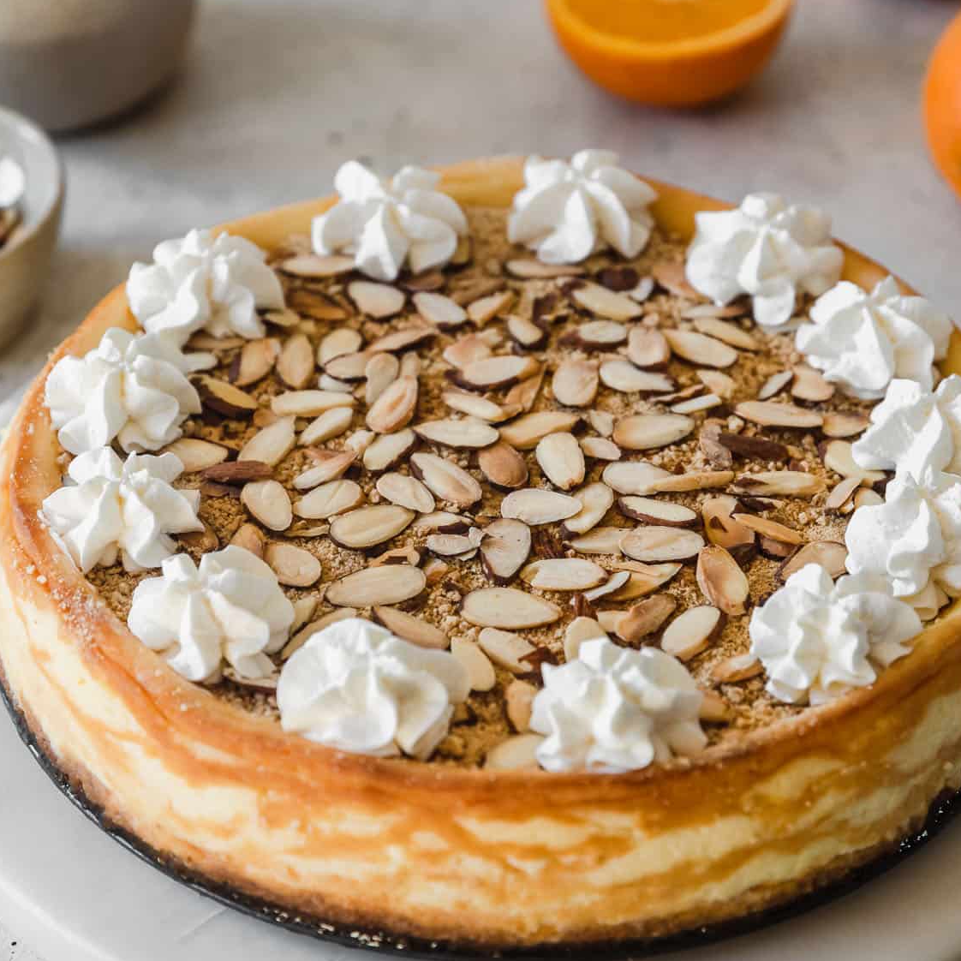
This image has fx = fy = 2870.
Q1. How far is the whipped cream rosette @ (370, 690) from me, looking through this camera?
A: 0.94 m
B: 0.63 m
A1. B

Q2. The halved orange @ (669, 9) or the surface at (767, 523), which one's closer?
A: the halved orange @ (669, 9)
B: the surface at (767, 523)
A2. B

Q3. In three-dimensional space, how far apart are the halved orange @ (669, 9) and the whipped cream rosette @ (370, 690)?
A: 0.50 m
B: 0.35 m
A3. B

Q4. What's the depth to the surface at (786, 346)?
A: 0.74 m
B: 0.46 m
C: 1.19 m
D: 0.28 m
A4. A

